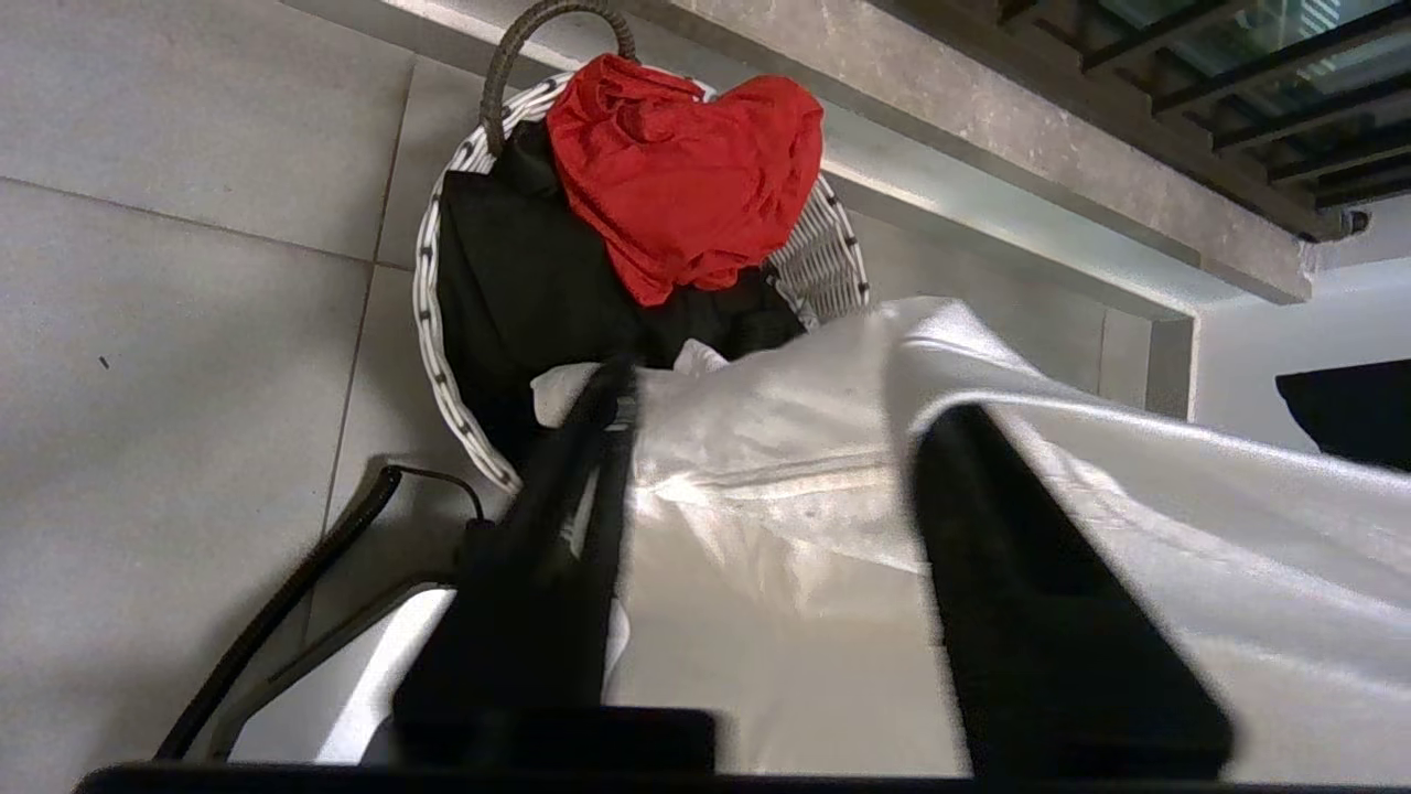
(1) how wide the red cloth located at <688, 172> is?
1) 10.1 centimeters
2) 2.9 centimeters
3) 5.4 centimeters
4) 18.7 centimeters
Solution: 4
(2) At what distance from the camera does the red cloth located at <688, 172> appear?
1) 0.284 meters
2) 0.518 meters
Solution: 2
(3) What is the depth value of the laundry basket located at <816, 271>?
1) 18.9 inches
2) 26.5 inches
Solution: 2
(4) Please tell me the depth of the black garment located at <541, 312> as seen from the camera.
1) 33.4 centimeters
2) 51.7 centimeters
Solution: 2
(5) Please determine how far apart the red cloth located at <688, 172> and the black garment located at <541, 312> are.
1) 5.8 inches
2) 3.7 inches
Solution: 1
